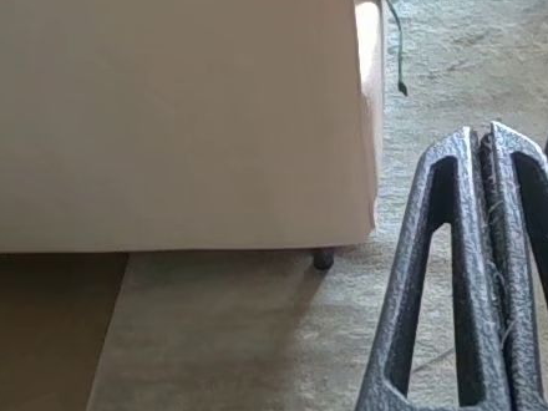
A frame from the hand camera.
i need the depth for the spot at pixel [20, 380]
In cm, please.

roughly 133.1 cm

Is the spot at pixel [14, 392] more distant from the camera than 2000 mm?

no

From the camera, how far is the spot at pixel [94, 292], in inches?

roughly 55.6 in

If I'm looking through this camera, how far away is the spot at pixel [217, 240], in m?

roughly 1.221 m

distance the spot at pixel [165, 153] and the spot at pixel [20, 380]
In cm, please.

roughly 48.5 cm

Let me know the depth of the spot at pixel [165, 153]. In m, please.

roughly 1.083 m

